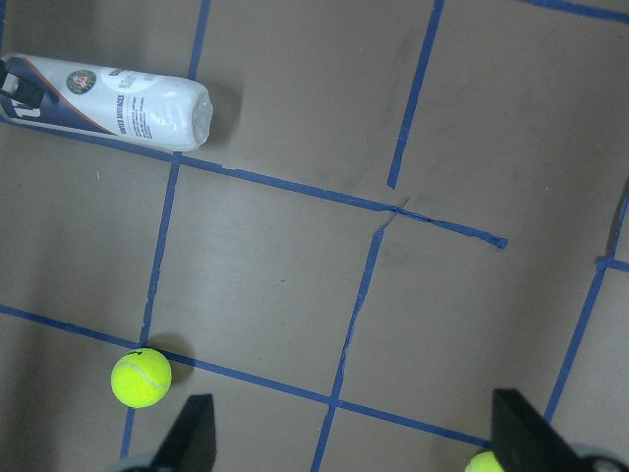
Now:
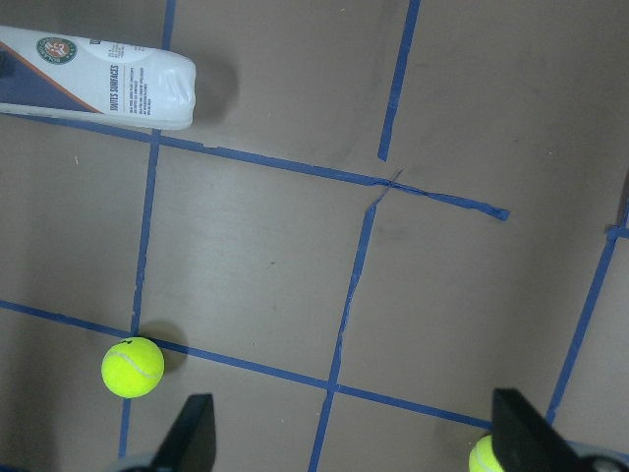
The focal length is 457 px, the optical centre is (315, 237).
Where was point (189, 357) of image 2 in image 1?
[196, 369]
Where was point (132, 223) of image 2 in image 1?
[148, 238]
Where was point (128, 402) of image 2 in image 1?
[133, 412]
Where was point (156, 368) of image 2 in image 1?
[164, 379]
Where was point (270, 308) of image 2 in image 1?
[278, 324]
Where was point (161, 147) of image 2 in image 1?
[182, 166]
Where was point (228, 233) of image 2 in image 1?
[241, 251]
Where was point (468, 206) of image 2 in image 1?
[469, 234]
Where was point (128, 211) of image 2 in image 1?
[145, 226]
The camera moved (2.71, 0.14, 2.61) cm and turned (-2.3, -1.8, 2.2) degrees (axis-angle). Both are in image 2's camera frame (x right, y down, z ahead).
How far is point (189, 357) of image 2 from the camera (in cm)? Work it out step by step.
Match in image 1: (196, 369)
Lens distortion: small
With the camera's turn undone = (196, 369) rotated by (2.3, 1.8, -2.2) degrees = (217, 353)
Shift in x = 217 - 189 = 28 px
Pixels from centre = 217 - 315 = -98 px
Depth = (focal length · move right - pixels from centre · move ahead) / shift = (457 · 2.71 - (-98) · 2.61) / 28 = (1238.47 - (-255.78)) / 28 = 1494.25 / 28 = 53.4 cm
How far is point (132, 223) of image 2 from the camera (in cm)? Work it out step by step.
Match in image 1: (148, 238)
Lens distortion: small
With the camera's turn undone = (148, 238) rotated by (2.3, 1.8, -2.2) degrees = (164, 226)
Shift in x = 164 - 132 = 32 px
Pixels from centre = 164 - 315 = -151 px
Depth = (focal length · move right - pixels from centre · move ahead) / shift = (457 · 2.71 - (-151) · 2.61) / 32 = (1238.47 - (-394.11)) / 32 = 1632.58 / 32 = 51.0 cm
